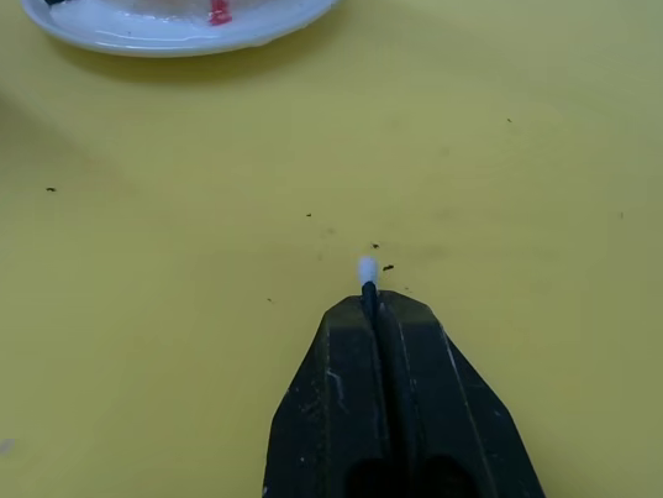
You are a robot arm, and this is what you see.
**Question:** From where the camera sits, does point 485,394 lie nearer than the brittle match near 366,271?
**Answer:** Yes.

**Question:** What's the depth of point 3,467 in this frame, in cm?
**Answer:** 8.3

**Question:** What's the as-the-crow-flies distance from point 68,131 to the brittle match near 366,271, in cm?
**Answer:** 9.9

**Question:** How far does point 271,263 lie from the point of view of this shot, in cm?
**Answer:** 11.2

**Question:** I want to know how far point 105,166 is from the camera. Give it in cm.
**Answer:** 13.2

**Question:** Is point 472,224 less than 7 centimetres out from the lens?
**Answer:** No.

